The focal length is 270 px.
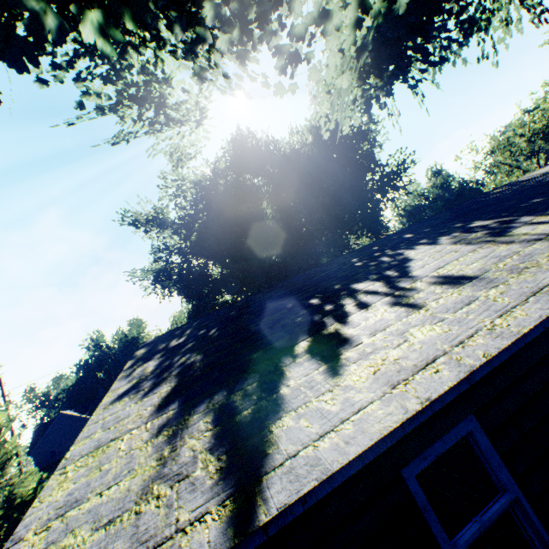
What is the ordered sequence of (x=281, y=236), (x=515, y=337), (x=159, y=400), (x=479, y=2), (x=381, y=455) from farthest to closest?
(x=281, y=236) → (x=479, y=2) → (x=159, y=400) → (x=381, y=455) → (x=515, y=337)

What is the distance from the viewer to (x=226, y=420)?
82.5 inches

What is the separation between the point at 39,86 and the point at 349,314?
9.80m

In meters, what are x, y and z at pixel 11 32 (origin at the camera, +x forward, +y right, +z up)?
(3.38, -3.24, 2.99)

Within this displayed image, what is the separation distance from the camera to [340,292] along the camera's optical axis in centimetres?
459

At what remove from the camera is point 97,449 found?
2428 millimetres

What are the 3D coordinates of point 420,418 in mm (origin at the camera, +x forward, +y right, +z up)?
(1590, 847, -832)

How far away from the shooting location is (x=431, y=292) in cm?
304

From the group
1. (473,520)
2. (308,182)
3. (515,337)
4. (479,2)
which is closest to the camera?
(515,337)

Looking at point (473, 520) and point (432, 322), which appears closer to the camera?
point (432, 322)

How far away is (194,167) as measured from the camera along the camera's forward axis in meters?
23.8

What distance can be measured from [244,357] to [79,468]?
1.73 m

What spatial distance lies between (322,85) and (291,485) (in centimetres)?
1338

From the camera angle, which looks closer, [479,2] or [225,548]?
[225,548]

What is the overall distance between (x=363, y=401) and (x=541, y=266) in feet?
7.81

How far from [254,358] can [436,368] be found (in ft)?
6.21

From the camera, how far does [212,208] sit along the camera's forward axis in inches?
864

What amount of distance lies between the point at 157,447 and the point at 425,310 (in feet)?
8.56

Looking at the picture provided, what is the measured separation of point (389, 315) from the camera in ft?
9.43

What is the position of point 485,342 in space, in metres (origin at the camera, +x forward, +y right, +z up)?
(1.83, 1.41, -0.45)

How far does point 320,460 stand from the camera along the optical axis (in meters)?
1.41

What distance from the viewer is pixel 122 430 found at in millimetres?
2623

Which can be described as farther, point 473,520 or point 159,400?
point 473,520
